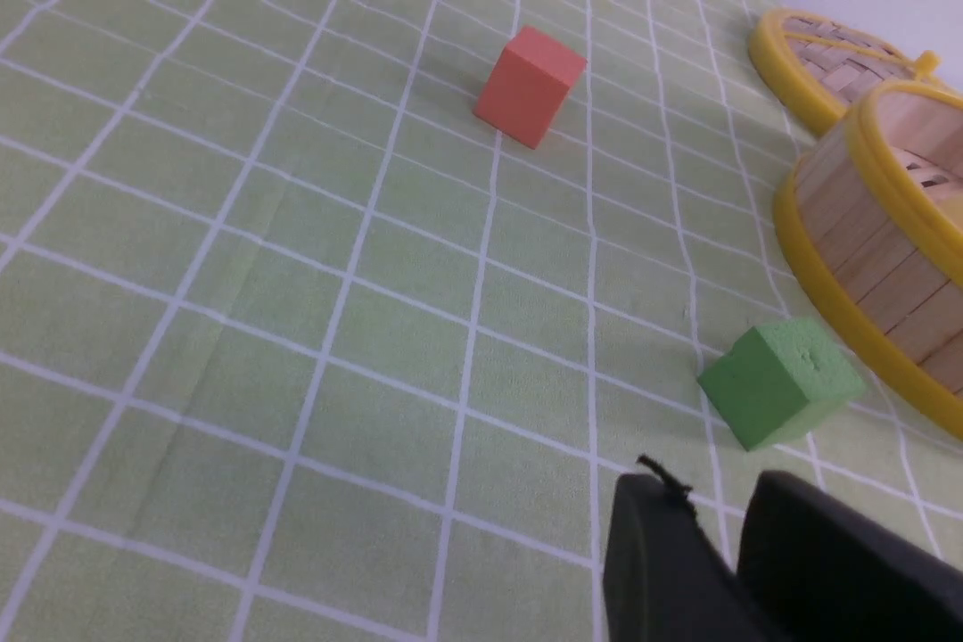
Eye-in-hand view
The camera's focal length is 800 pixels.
how wide the green cube near <779, 383> is?
Answer: 5.1 cm
